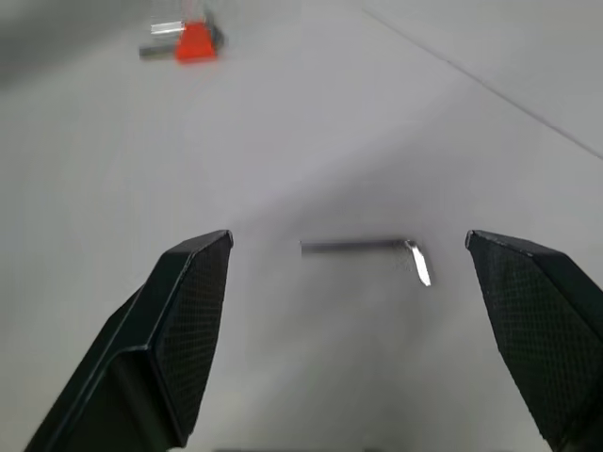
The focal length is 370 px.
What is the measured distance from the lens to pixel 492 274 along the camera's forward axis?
0.090 meters

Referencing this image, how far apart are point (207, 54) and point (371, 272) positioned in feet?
0.774

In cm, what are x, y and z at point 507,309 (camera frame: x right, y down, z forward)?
(4.6, 1.8, 8.3)

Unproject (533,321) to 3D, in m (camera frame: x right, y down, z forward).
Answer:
(0.046, 0.019, 0.073)

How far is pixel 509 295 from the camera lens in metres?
0.082

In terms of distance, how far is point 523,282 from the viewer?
0.076m

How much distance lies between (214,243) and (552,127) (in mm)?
285

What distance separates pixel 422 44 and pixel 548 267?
0.310 meters

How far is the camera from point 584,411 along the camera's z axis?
6.0 centimetres

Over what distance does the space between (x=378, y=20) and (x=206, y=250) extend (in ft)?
1.129

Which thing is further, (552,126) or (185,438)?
(552,126)

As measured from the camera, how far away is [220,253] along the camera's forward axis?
92 millimetres

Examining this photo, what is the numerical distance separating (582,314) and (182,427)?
0.233 feet

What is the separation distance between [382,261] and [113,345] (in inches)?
6.30

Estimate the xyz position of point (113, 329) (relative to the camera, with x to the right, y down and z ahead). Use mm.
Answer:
(-30, 17, 61)

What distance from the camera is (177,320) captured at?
6.5cm

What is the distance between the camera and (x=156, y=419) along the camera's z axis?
0.064 metres

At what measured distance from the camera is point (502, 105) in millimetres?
283

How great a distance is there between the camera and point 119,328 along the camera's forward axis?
60 millimetres
